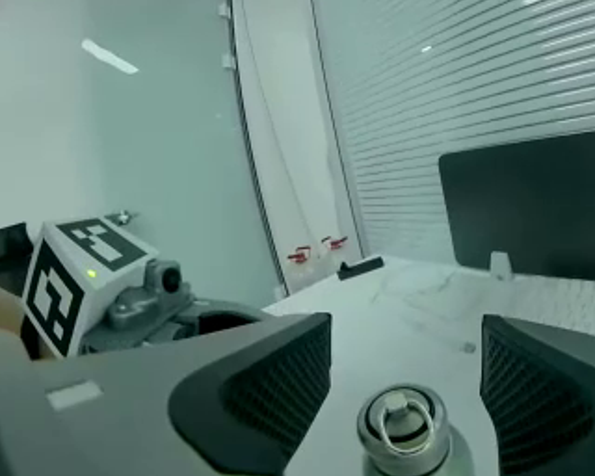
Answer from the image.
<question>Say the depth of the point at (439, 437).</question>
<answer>about 12.7 centimeters</answer>
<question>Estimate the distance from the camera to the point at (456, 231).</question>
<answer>about 48.2 centimeters</answer>
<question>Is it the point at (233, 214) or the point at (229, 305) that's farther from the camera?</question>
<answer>the point at (233, 214)</answer>
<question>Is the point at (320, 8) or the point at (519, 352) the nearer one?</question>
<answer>the point at (519, 352)</answer>
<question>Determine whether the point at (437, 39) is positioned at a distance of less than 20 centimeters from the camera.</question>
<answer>nope</answer>
